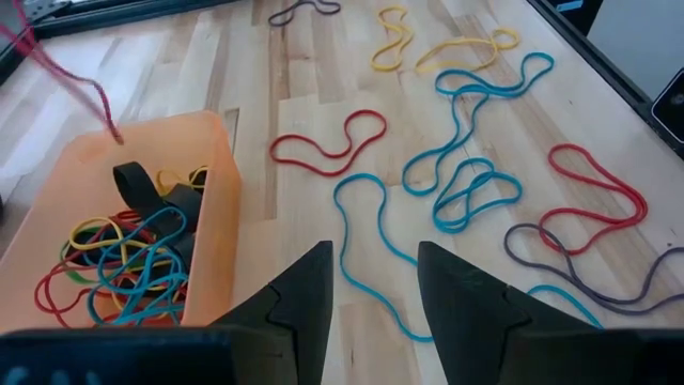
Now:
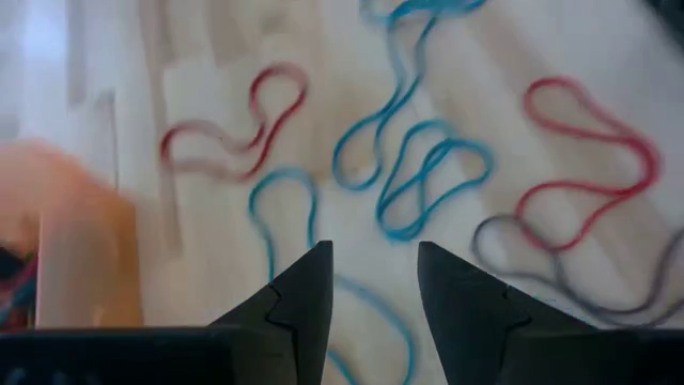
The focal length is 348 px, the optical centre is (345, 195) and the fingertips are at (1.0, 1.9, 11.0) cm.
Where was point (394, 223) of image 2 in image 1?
[446, 219]
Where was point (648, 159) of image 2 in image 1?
[637, 205]
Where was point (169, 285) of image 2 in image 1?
[262, 236]
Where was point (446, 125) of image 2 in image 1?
[489, 163]
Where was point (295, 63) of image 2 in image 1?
[379, 111]
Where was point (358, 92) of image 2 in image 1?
[425, 134]
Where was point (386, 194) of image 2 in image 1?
[441, 199]
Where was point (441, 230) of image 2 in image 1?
[480, 228]
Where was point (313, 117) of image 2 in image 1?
[390, 145]
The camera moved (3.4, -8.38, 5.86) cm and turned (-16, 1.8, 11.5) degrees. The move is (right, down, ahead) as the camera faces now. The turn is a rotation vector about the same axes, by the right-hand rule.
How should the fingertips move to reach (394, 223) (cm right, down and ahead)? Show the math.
Match in image 1: (446, 219)
Lens distortion: small
Corrected for the turn = (446, 219) rotated by (16, -1.8, -11.5) degrees = (430, 101)
Parallax in y = 101 - 223 = -122 px
Pixels from centre = 101 - 195 = -94 px
Depth = (focal length * move down - pixels from centre * move ahead) / parallax = (348 * (-8.38) - (-94) * 5.86) / (-122) = (-2916.24 - (-550.84)) / (-122) = -2365.4 / (-122) = 19.4 cm
Right of the camera = (x - centre x) * depth / focal length = (394 - 345) * 19.4 / 348 = 2.7 cm
Down from the camera = (y - centre y) * depth / focal length = (223 - 195) * 19.4 / 348 = 1.6 cm
From the fingertips = (right, down, depth) - fingertips = (2.7, 1.6, 19.4) - (1.0, 1.9, 11.0) = (1.7, -0.3, 8.4) cm
Between the fingers? no
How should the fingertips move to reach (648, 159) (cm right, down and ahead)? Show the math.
Match in image 1: (637, 205)
Lens distortion: small
Corrected for the turn = (637, 205) rotated by (16, -1.8, -11.5) degrees = (620, 47)
Parallax in y = 47 - 159 = -112 px
Pixels from centre = 47 - 195 = -148 px
Depth = (focal length * move down - pixels from centre * move ahead) / parallax = (348 * (-8.38) - (-148) * 5.86) / (-112) = (-2916.24 - (-867.28)) / (-112) = -2048.96 / (-112) = 18.3 cm
Right of the camera ≈ 16.2 cm
Down from the camera ≈ -1.9 cm
From the fingertips = (right, down, depth) - fingertips = (16.2, -1.9, 18.3) - (1.0, 1.9, 11.0) = (15.2, -3.8, 7.3) cm
Between the fingers? no
